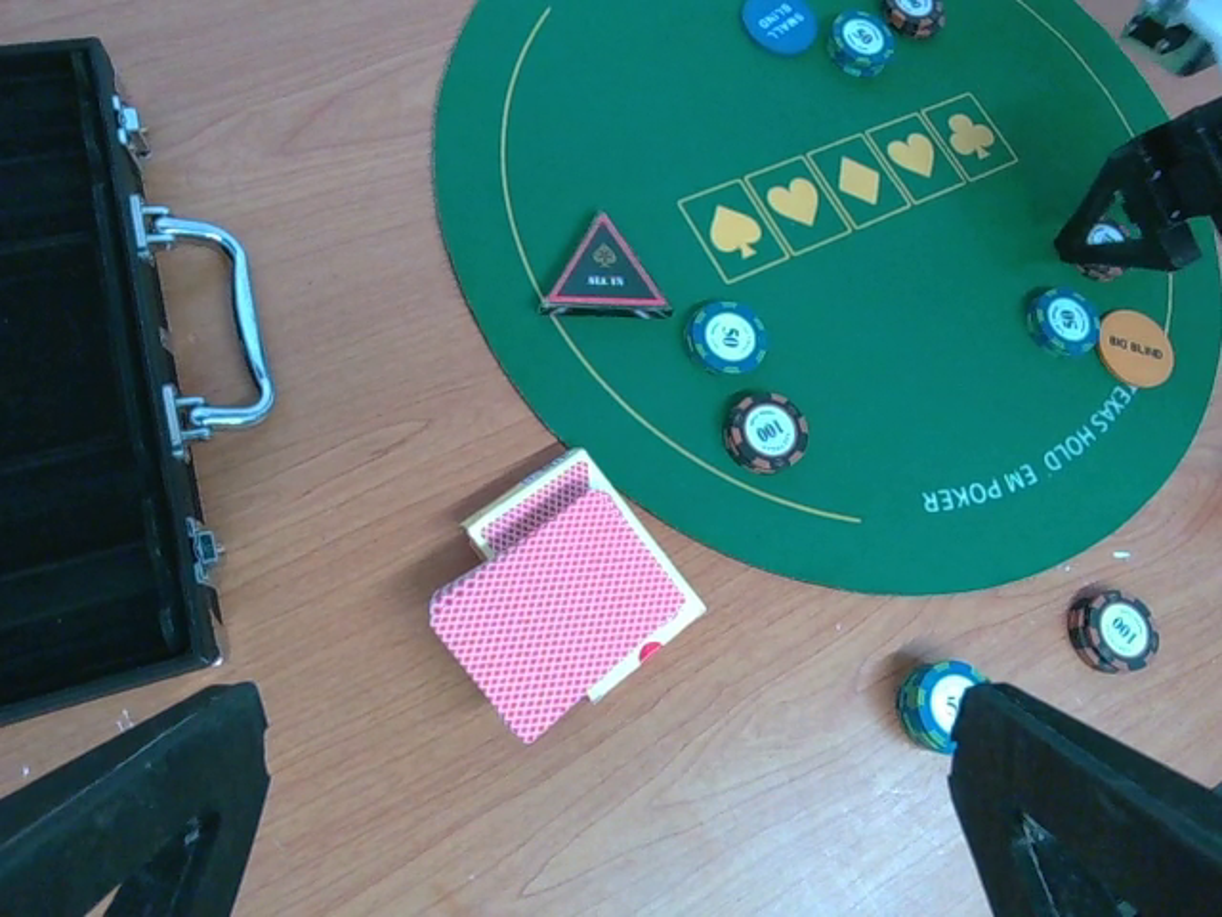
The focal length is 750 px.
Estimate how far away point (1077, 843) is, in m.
0.073
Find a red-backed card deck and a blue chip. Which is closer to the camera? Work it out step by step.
Red-backed card deck: at (541, 621), depth ≈ 30.4 cm
Blue chip: at (783, 27), depth ≈ 45.5 cm
Comparison: 30.4 < 45.5
Closer to the camera: red-backed card deck
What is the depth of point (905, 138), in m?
0.452
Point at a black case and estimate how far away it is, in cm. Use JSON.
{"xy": [107, 549], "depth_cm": 29.2}
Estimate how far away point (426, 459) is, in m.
0.348
